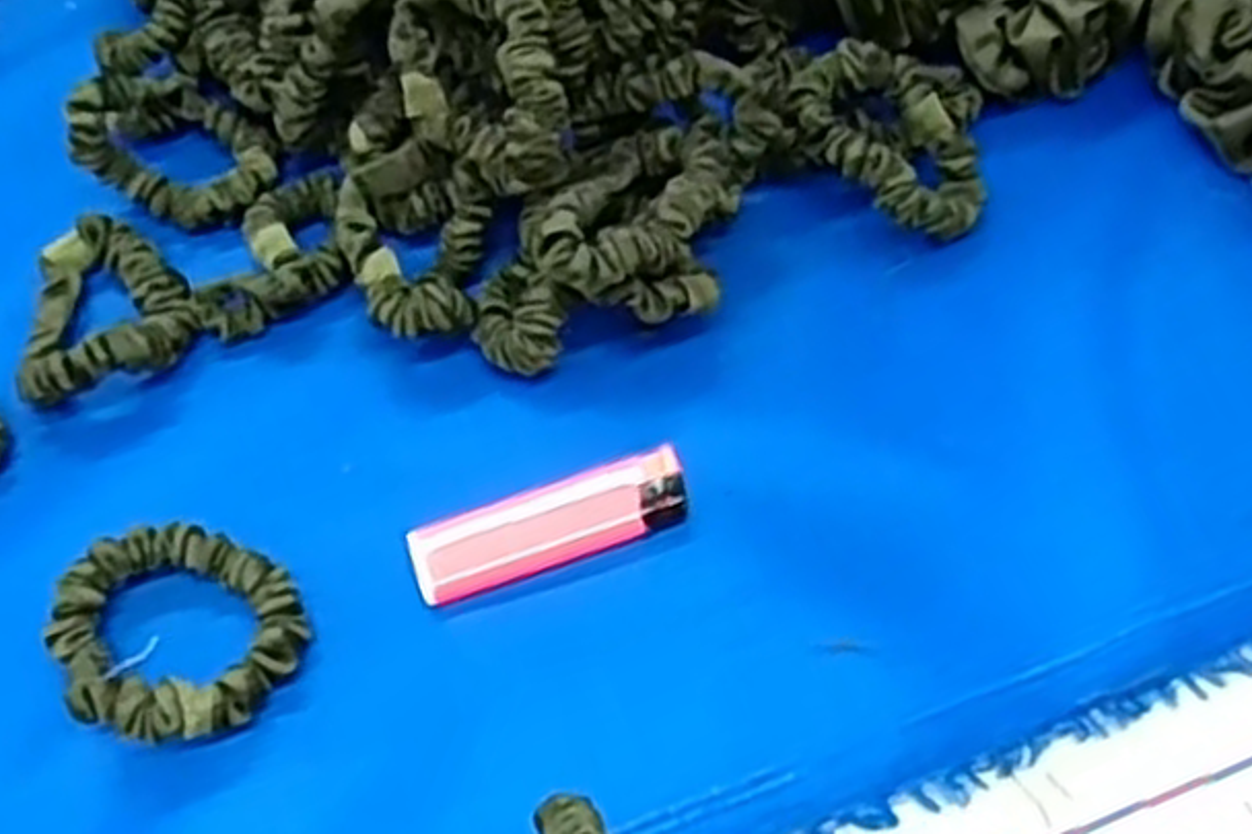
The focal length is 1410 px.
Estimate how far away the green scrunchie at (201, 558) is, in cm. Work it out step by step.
Edge pixels: (43, 636), (312, 635)
Real span: about 7.3 cm
Apparent span = sqrt((312 - 43)^2 + (636 - 635)^2) = 269 px
Depth = focal length * real span / apparent span = 1410 * 7.3 / 269 = 38.3 cm
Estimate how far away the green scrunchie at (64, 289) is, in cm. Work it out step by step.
Edge pixels: (88, 213), (88, 390)
Real span: about 5.6 cm
Apparent span = 390 - 213 = 177 px
Depth = focal length * real span / apparent span = 1410 * 5.6 / 177 = 44.6 cm
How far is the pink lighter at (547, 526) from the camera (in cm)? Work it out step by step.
Edge pixels: (413, 573), (684, 480)
Real span: about 8.2 cm
Apparent span = sqrt((684 - 413)^2 + (573 - 480)^2) = 287 px
Depth = focal length * real span / apparent span = 1410 * 8.2 / 287 = 40.3 cm
